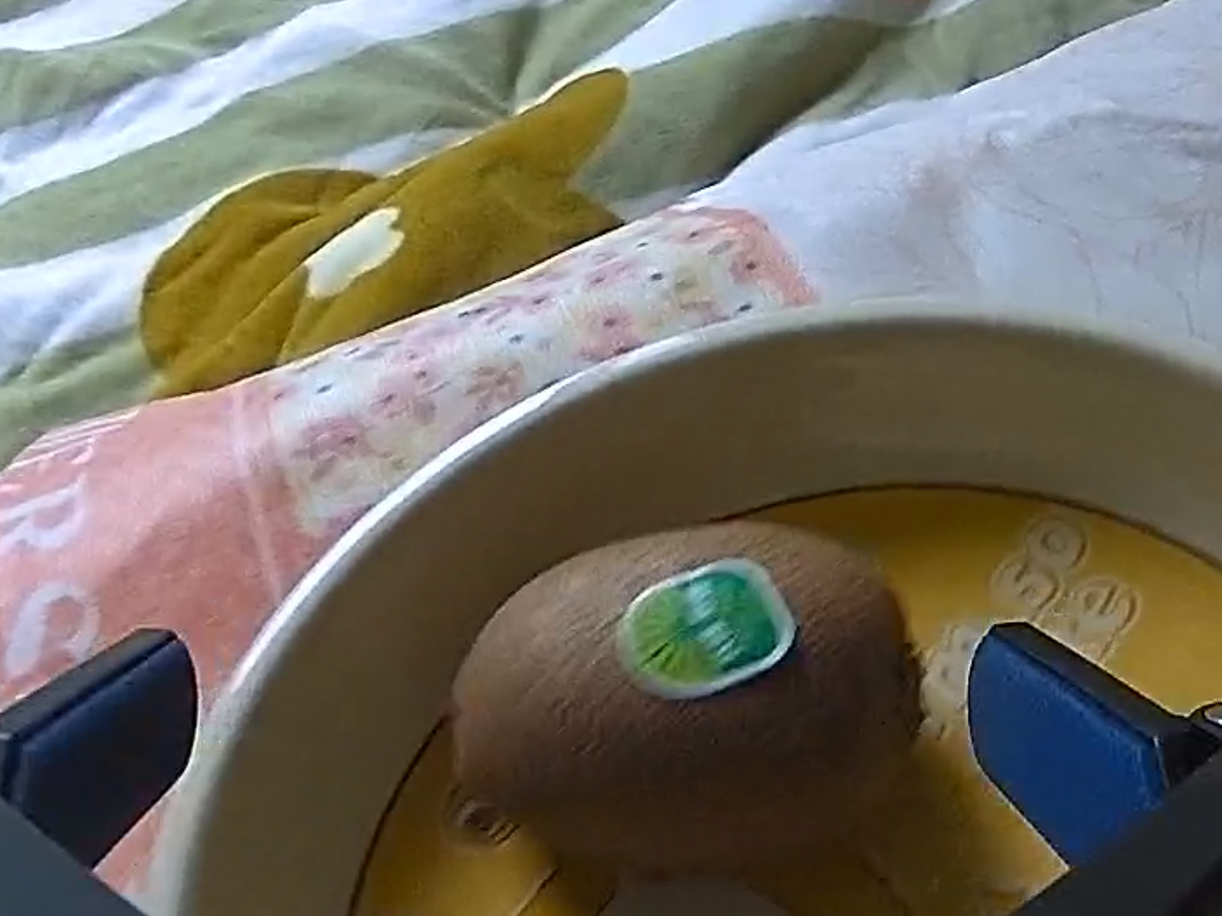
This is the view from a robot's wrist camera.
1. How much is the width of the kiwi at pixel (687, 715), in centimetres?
6.2 centimetres.
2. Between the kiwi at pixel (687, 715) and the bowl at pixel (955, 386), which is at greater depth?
The bowl.
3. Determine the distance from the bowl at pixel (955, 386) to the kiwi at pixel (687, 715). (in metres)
0.076 metres.
